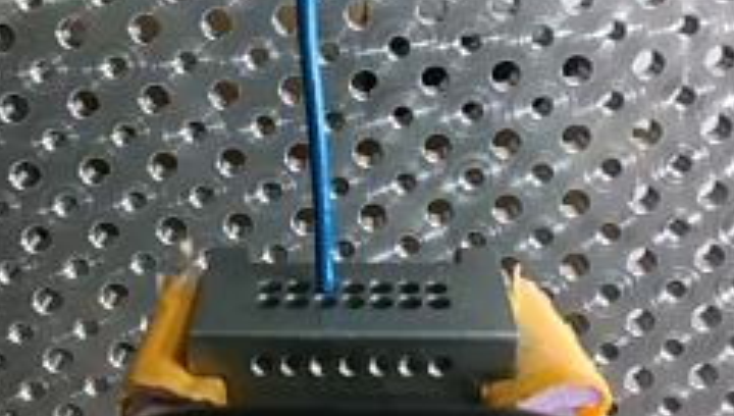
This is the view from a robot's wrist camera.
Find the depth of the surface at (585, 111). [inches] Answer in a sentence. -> The depth of the surface at (585, 111) is 10.5 in.
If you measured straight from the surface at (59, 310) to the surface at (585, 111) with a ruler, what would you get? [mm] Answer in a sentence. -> Measured point to point, the surface at (59, 310) and the surface at (585, 111) are 168 mm apart.
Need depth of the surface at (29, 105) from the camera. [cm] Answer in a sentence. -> In this image, the depth of the surface at (29, 105) is roughly 25.9 cm.
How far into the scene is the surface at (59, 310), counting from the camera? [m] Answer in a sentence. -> The surface at (59, 310) lies at roughly 0.280 m from the camera.
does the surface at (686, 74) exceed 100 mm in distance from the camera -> Yes
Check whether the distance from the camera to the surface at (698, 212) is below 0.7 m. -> Yes
